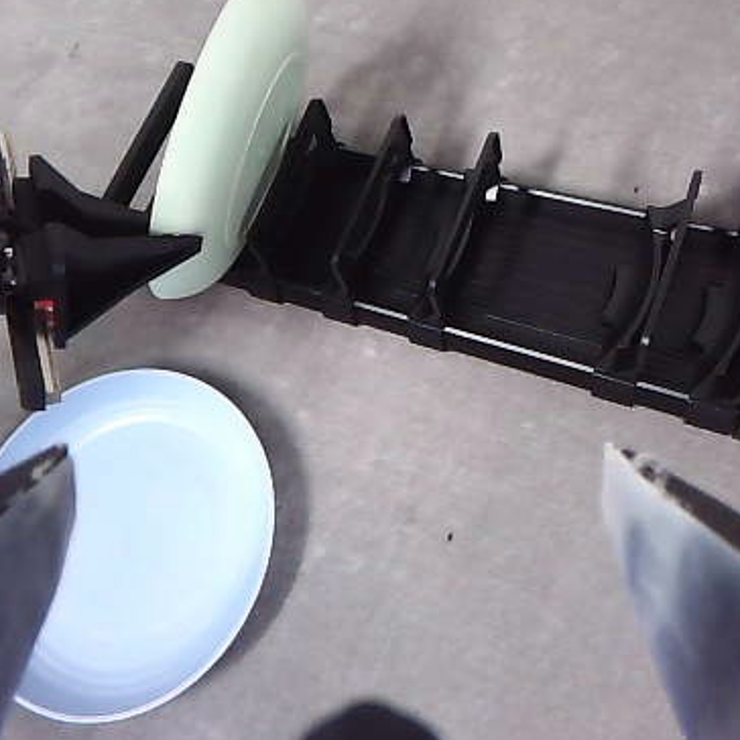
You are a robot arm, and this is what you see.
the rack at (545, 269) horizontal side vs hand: right
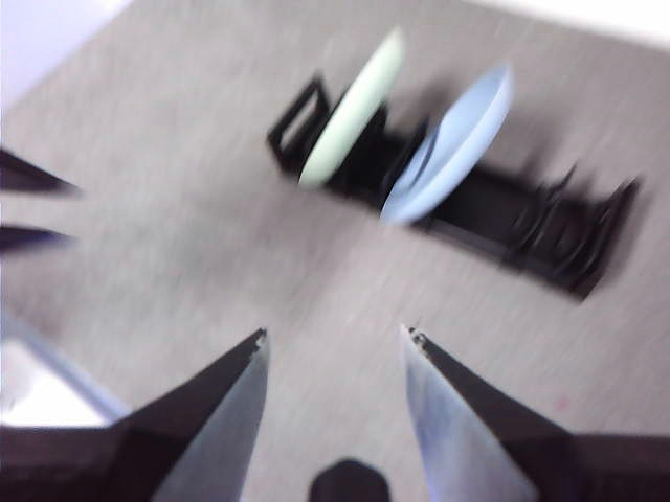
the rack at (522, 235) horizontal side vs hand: right
